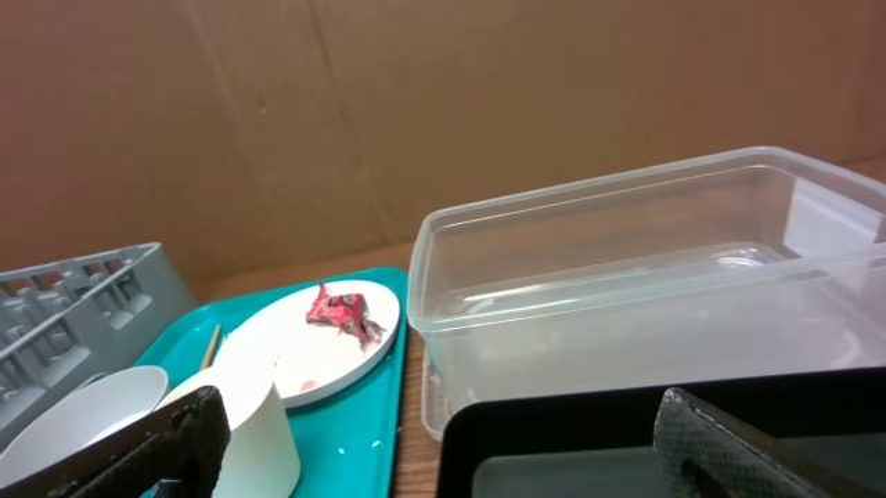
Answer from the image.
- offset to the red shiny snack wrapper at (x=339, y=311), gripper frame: 9.3 centimetres left, 15.6 centimetres down, 28.1 centimetres forward
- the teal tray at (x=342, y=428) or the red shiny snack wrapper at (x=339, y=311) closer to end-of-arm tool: The teal tray
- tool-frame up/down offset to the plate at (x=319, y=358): 20.5 centimetres down
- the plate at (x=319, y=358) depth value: 43.0 centimetres
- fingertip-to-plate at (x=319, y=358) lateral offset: 11.6 centimetres left
